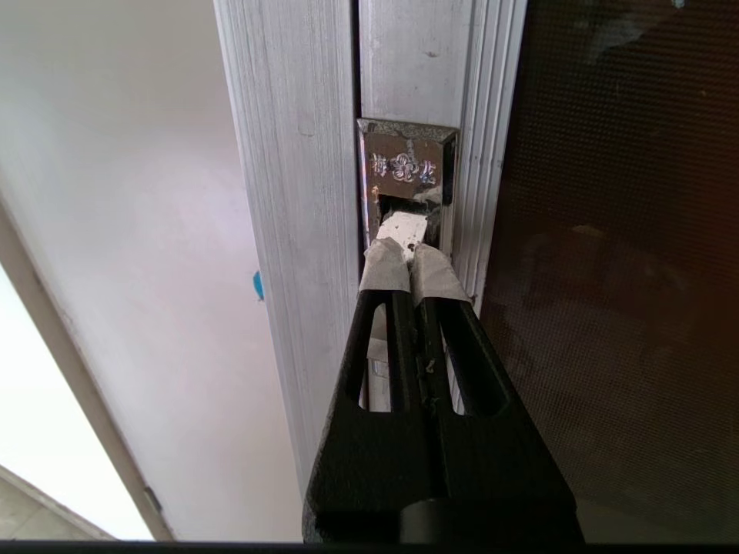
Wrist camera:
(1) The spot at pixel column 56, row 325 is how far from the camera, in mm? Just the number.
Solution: 795
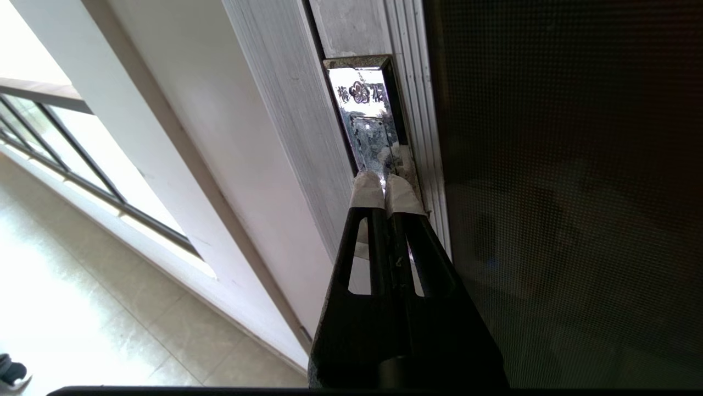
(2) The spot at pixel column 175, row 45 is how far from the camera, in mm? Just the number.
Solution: 556
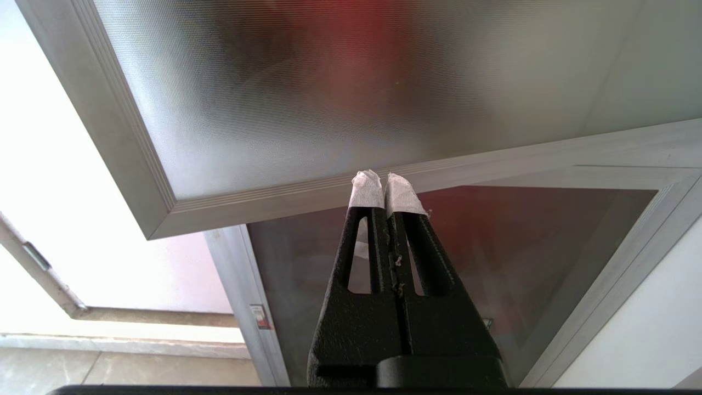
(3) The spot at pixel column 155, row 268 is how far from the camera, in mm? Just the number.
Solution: 937
